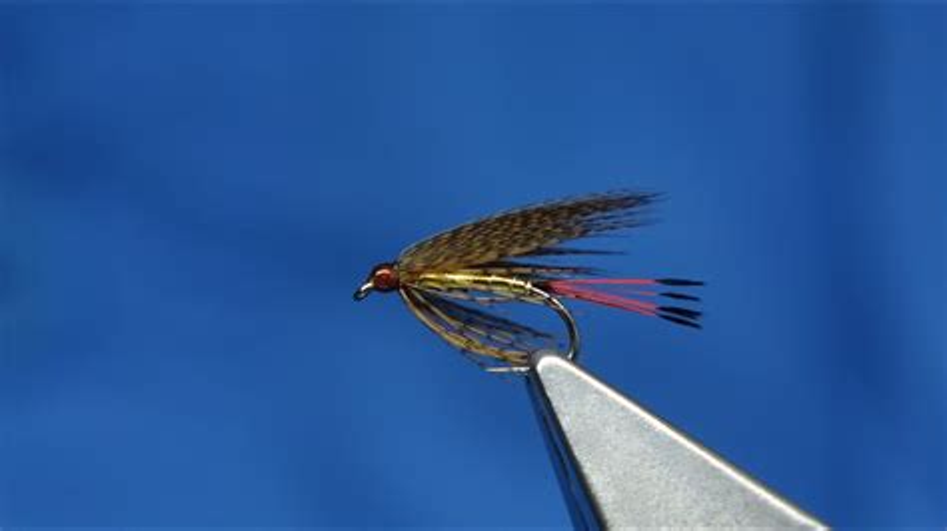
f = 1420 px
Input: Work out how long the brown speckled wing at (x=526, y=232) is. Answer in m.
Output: close to 0.016 metres
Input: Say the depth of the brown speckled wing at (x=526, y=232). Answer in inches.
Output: Close to 3.4 inches.
